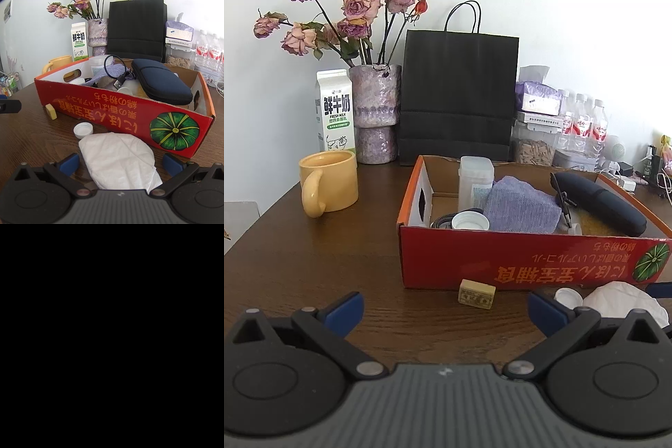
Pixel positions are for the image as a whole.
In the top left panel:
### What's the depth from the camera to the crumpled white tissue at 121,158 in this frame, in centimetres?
13.9

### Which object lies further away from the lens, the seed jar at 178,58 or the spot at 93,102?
seed jar at 178,58

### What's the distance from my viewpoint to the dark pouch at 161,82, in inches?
6.0

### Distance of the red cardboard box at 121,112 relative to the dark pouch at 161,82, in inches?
2.5

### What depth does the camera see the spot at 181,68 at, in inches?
11.1

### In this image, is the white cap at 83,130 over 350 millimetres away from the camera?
No.

